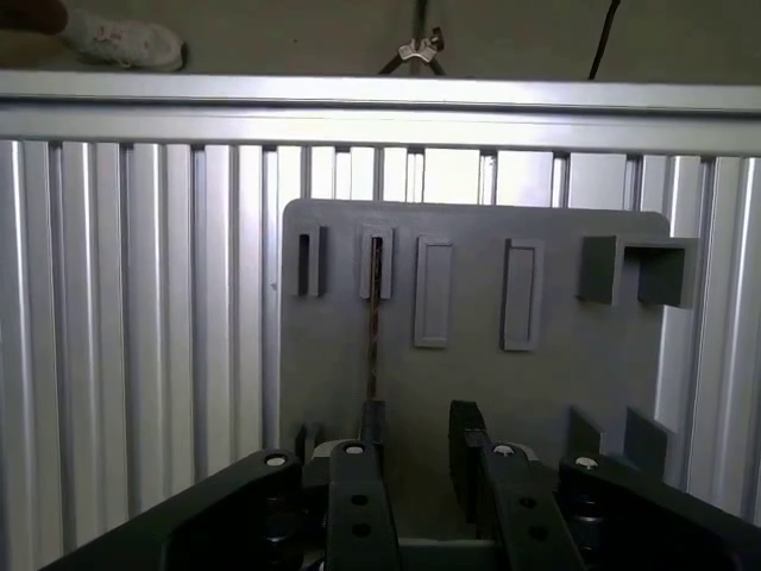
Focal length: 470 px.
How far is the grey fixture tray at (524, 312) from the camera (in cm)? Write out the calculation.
Real span ≈ 20.6 cm
Opposite edges: (280, 365), (655, 378)
Span in pixels = √((655 − 280)² + (378 − 365)²) = 375 px
Depth = focal length × real span ÷ span in pixels = 470 × 20.6 ÷ 375 = 25.8 cm
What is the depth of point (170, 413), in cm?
26.9
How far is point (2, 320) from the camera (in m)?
0.27
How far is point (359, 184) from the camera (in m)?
0.26
